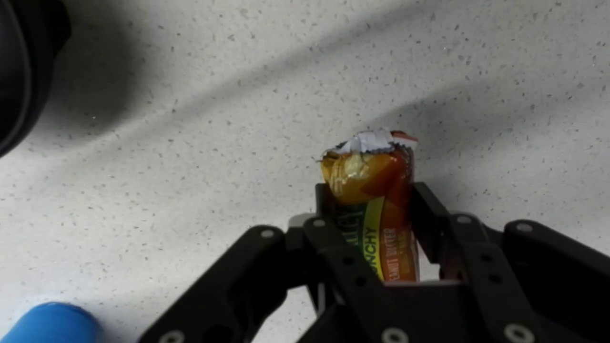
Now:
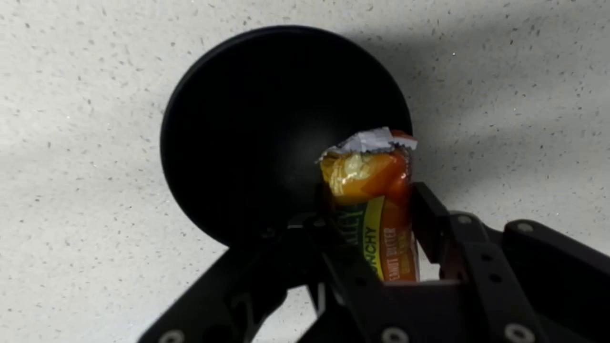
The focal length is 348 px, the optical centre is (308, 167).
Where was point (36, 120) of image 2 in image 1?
out of view
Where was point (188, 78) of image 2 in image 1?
out of view
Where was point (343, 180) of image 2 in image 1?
moved
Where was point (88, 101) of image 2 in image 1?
out of view
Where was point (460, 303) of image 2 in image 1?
on the gripper
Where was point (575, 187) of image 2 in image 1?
[417, 33]
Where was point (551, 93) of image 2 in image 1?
out of view
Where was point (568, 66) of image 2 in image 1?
out of view
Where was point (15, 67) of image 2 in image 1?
out of view
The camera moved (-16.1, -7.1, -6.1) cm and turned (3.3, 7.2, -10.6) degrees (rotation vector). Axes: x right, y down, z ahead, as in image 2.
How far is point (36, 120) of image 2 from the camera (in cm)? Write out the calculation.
Same point in image 1: out of view, so can't triangulate
Depth by eye: about 20.9 cm
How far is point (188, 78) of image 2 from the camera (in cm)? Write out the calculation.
Same point in image 1: out of view, so can't triangulate
Depth by eye: about 14.7 cm
